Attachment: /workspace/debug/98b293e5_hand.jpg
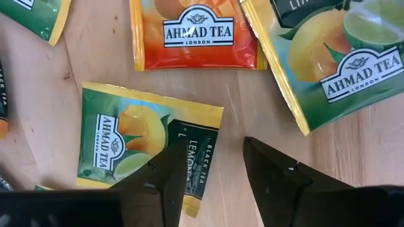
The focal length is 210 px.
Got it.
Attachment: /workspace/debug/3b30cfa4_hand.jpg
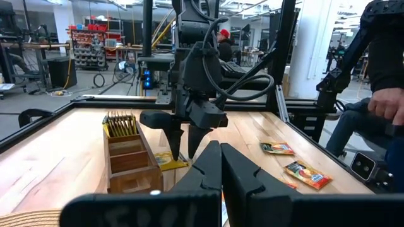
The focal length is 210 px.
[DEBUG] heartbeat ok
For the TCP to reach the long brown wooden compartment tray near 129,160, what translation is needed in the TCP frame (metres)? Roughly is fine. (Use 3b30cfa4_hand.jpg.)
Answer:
left by 0.15 metres, then down by 0.15 metres, then forward by 0.23 metres
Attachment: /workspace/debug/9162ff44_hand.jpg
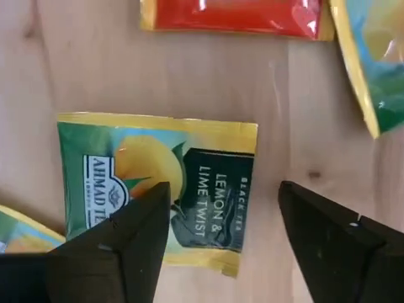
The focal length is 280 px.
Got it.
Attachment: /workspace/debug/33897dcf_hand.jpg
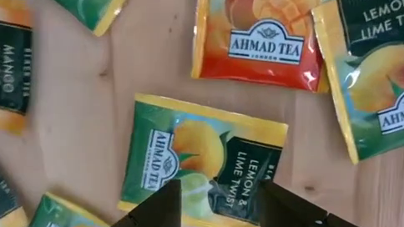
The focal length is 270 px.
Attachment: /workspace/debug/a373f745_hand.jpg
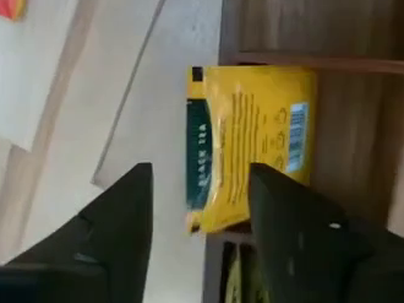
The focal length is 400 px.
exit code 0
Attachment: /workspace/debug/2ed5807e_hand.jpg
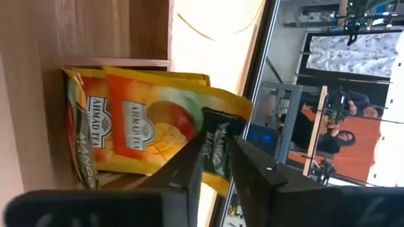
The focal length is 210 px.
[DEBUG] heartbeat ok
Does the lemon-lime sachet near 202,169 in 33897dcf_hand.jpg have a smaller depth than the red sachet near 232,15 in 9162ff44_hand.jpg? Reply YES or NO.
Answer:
NO
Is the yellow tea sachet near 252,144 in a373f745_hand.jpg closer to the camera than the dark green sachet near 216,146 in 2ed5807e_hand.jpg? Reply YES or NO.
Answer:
NO
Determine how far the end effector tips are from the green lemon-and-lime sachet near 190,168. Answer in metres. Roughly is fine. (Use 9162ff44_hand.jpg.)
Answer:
approximately 0.02 metres
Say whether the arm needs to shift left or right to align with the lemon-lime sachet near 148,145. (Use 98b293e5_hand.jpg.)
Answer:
left
